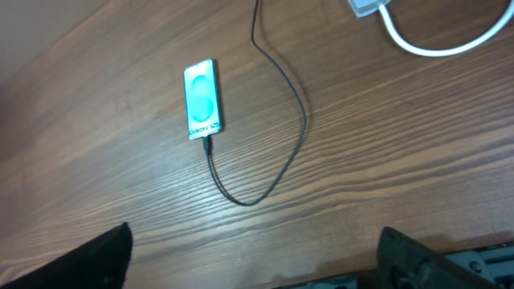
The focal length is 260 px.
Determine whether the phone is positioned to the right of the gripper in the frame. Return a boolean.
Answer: False
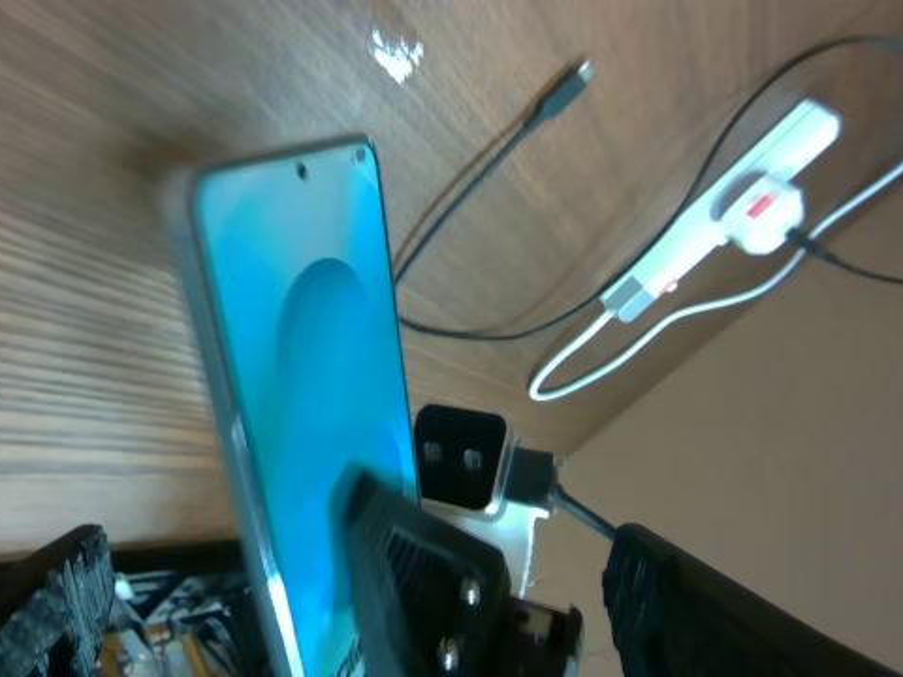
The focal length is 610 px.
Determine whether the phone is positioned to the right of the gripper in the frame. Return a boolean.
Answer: False
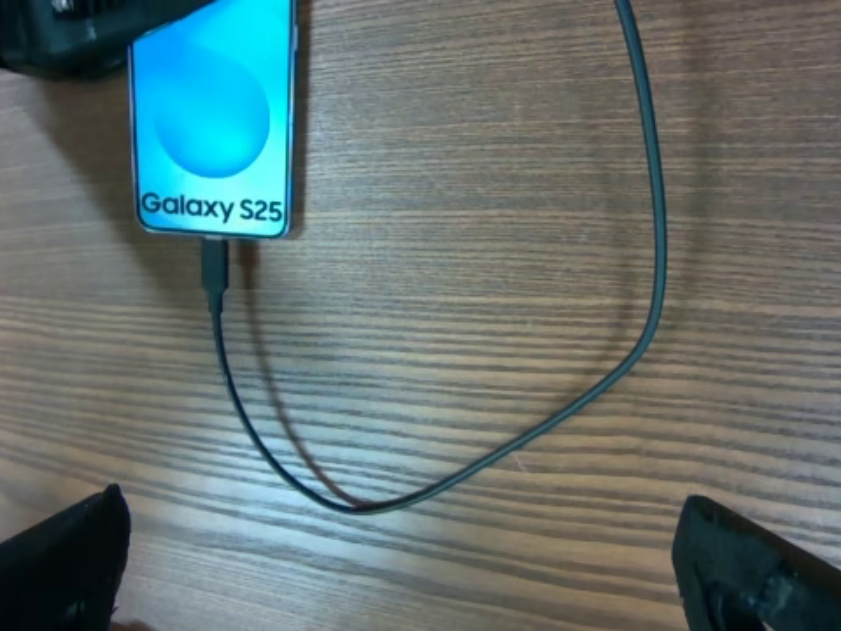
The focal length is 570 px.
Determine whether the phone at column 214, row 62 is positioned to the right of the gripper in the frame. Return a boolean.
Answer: False
